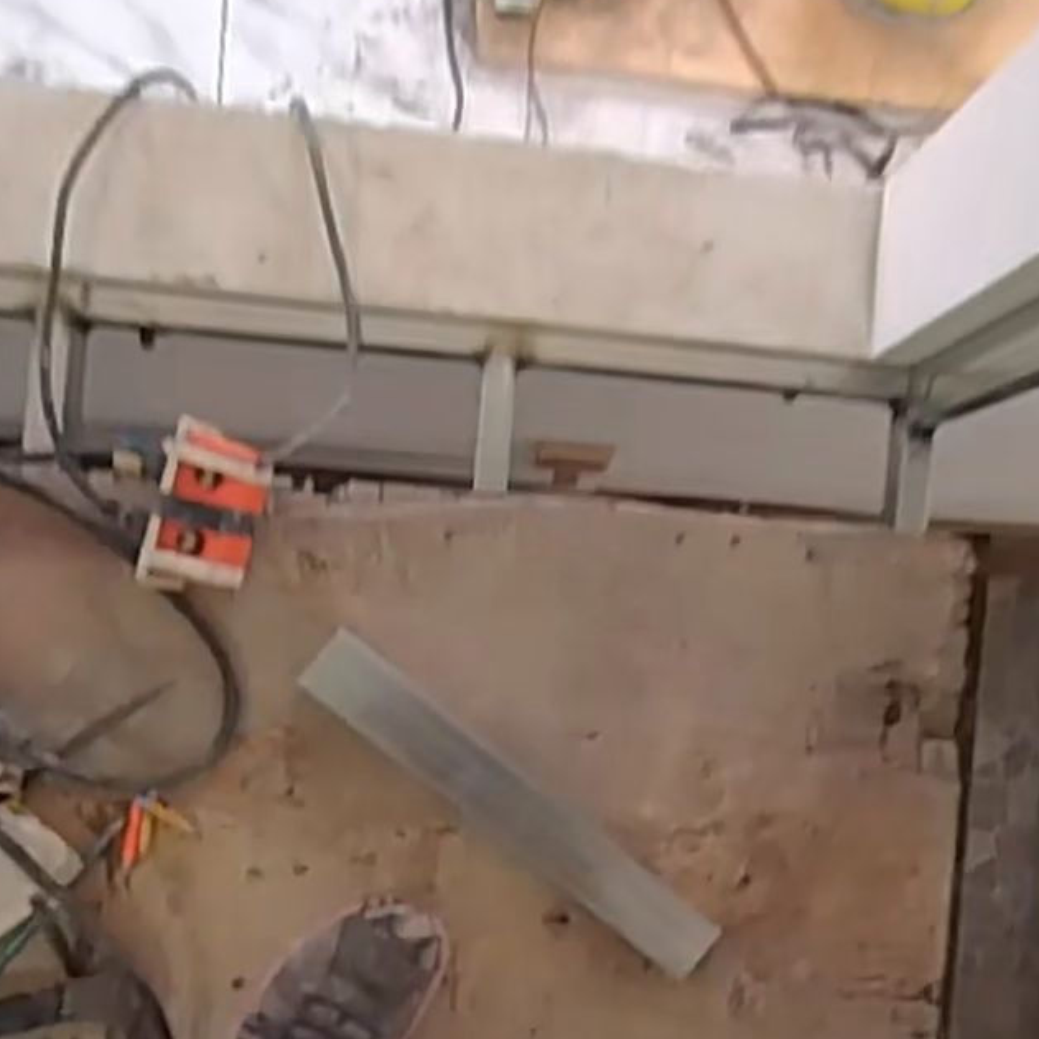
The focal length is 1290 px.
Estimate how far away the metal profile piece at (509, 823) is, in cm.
96.4
